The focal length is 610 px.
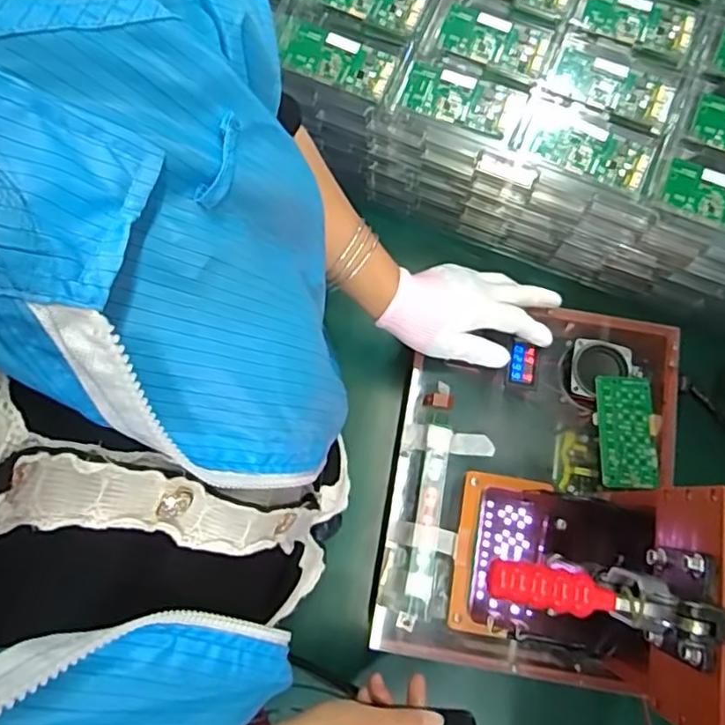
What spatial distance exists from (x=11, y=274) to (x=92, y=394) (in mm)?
43

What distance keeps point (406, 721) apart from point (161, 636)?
0.888 feet

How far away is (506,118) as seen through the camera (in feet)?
1.67

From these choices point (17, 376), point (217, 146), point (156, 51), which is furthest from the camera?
point (217, 146)

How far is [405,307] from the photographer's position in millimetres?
506

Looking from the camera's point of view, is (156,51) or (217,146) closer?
(156,51)

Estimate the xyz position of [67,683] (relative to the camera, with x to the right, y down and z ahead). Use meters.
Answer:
(-0.098, 0.106, 0.212)

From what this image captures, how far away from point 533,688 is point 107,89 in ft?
2.01

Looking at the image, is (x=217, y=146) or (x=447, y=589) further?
(x=447, y=589)

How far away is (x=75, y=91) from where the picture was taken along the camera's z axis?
0.19 meters

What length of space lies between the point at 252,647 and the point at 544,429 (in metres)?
0.36

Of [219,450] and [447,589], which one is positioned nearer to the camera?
[219,450]

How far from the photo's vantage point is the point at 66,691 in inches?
8.30

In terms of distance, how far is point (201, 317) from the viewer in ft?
0.79

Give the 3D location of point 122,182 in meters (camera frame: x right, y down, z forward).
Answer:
(-0.077, -0.058, 0.197)

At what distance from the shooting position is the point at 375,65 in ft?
1.71

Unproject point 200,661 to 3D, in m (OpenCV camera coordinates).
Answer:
(-0.064, 0.119, 0.254)

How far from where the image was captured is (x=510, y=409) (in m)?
0.56

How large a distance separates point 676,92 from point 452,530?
416 millimetres

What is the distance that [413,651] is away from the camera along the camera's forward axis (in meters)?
0.50

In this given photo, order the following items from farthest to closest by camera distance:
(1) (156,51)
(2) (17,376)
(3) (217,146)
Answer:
(3) (217,146) > (1) (156,51) > (2) (17,376)

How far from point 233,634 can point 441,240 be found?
49.4cm

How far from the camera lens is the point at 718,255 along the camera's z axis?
1.593ft
